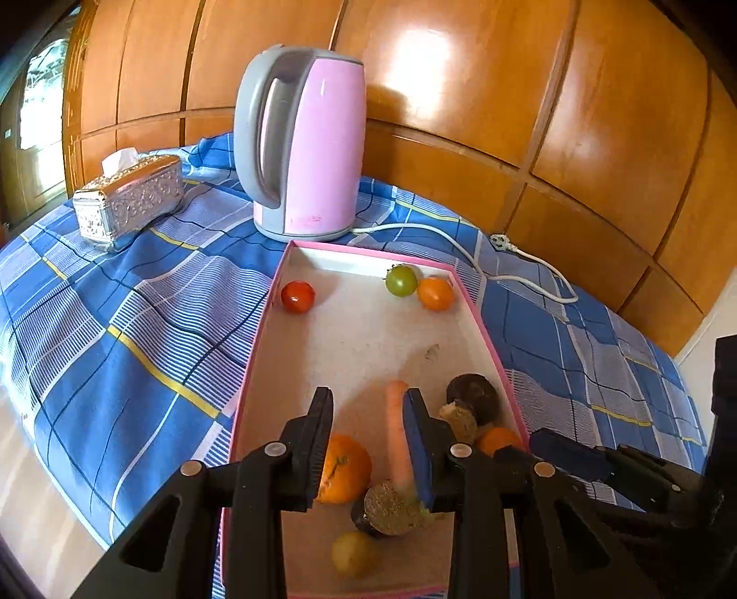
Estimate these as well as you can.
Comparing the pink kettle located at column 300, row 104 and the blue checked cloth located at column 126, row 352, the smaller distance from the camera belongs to the blue checked cloth.
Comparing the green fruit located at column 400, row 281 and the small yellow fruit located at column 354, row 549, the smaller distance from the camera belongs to the small yellow fruit.
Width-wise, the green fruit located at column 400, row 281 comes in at 33 millimetres.
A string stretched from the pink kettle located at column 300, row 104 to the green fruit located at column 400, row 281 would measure 219 millimetres.
